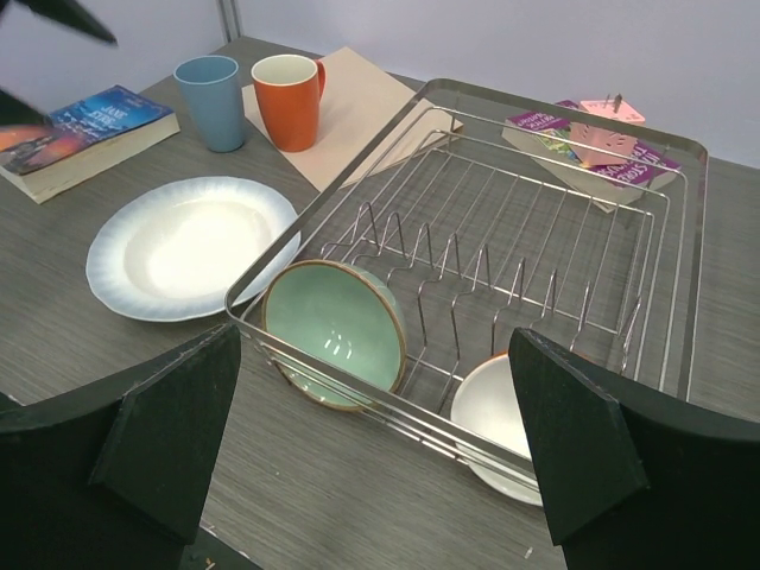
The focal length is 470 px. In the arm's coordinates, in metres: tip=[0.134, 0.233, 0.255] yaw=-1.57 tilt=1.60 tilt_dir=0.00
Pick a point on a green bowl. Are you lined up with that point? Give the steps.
Green bowl: at (330, 309)
Going straight down, the gripper lands at: (385, 535)
Error right in the image ≈ -0.041 m
Error up in the image ≈ 0.137 m
Image right, in the arm's axes = (cos(yaw), sin(yaw)) = (cos(-1.57), sin(-1.57)) = (0.001, -1.000)
Image up, in the arm's axes = (-sin(yaw), cos(yaw)) = (1.000, 0.001)
Move = error right · image right + error up · image up = -0.041 · (0.001, -1.000) + 0.137 · (1.000, 0.001) = (0.137, 0.041) m
Target = tip + move = (0.134, 0.233) + (0.137, 0.041) = (0.271, 0.274) m
Distance to move = √(0.137² + 0.041²) = 0.143 m
Lined up (within 0.02 m)? 0.143 ≥ 0.02, so no
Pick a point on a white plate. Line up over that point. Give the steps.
White plate: at (164, 260)
Going straight down, the gripper lands at: (385, 535)
Error right in the image ≈ -0.232 m
Error up in the image ≈ 0.252 m
Image right, in the arm's axes = (cos(yaw), sin(yaw)) = (cos(-1.57), sin(-1.57)) = (0.001, -1.000)
Image up, in the arm's axes = (-sin(yaw), cos(yaw)) = (1.000, 0.001)
Move = error right · image right + error up · image up = -0.232 · (0.001, -1.000) + 0.252 · (1.000, 0.001) = (0.252, 0.232) m
Target = tip + move = (0.134, 0.233) + (0.252, 0.232) = (0.386, 0.465) m
Distance to move = √(0.252² + 0.232²) = 0.343 m
Lined up before moving (within 0.02 m)? 0.343 ≥ 0.02, so no
